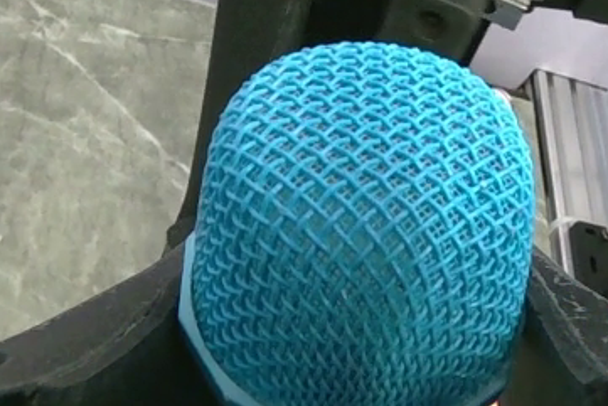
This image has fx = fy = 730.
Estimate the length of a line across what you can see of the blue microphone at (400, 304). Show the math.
Real size: about 4.4 cm
Edges: (184, 281), (521, 317)
Size in the image = sqrt((521 - 184)^2 + (317 - 281)^2) = 339 px
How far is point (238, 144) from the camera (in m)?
0.085
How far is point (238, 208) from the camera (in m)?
0.083
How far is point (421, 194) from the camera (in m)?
0.080
